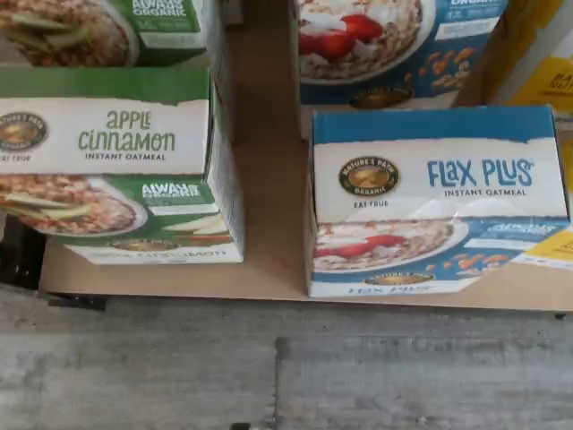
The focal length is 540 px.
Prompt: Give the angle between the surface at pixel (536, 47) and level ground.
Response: Approx. 90°.

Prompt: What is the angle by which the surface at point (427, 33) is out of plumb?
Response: Approx. 3°.

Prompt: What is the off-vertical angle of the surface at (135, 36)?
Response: Approx. 4°.

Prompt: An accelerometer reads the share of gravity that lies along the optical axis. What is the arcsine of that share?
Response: Approx. 74°.

